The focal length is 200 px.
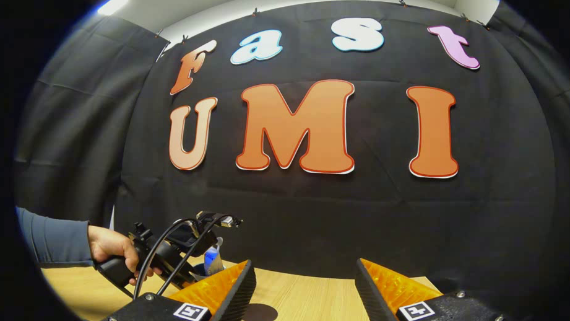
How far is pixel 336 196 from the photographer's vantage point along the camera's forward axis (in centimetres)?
48.7

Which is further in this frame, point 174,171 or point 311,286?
point 174,171

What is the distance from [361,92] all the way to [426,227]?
44.6cm

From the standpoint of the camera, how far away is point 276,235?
0.540 metres

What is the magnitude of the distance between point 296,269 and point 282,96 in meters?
0.591

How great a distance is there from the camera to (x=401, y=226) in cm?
41.8

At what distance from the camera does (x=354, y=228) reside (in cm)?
46.4

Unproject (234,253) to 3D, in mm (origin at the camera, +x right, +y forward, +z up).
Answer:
(-179, 586, -346)

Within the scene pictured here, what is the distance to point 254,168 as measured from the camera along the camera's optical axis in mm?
579

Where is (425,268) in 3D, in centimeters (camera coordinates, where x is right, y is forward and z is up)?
(39.7, 37.8, -34.1)

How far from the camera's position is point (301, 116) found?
537 mm

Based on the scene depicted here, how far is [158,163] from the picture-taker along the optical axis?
76.1 centimetres

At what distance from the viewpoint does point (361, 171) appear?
46.7cm

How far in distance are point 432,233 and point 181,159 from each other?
892 mm

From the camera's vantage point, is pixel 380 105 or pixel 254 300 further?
pixel 380 105

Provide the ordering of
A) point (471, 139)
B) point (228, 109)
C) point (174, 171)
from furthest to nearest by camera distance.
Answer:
1. point (174, 171)
2. point (228, 109)
3. point (471, 139)

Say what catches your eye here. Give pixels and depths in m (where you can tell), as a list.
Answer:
- sleeve (54, 240)
- black cloth wall (338, 216): 0.482 m

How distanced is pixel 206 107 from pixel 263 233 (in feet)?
1.785
